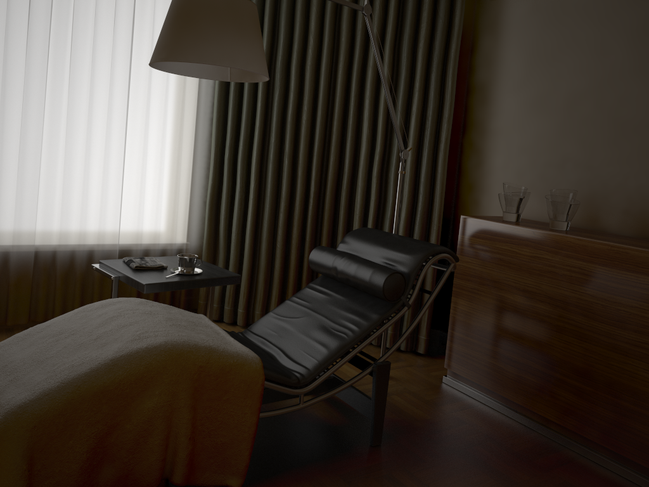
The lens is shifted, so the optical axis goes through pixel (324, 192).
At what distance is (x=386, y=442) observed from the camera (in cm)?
228

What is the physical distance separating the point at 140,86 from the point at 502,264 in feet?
7.62

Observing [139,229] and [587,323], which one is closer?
[587,323]

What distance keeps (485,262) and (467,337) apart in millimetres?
402

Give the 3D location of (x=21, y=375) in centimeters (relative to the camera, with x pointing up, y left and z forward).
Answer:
(-55, 91, 169)

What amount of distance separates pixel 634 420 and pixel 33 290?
3.06m

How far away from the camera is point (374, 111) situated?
3.43 meters

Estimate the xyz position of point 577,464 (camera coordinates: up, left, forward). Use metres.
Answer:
(-1.09, -1.01, 2.25)

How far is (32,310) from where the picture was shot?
127 inches

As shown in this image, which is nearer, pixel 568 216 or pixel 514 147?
pixel 568 216

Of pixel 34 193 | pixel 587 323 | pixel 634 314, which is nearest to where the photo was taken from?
pixel 634 314

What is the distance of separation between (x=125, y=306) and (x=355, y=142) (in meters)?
1.84

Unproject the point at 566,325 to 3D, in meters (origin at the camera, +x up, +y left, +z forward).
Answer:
(-0.57, -1.03, 2.40)

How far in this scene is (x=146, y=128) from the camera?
134 inches

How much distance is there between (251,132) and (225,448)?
82.9 inches

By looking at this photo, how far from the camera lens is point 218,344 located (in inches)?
74.8

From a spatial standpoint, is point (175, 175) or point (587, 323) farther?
point (175, 175)

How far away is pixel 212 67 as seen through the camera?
2342 millimetres

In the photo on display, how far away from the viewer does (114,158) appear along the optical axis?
3.35 metres

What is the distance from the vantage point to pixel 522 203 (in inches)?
109

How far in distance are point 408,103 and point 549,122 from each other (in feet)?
2.71

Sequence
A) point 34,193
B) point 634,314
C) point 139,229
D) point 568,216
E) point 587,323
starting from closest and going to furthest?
point 634,314 < point 587,323 < point 568,216 < point 34,193 < point 139,229

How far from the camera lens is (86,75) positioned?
3.23 meters
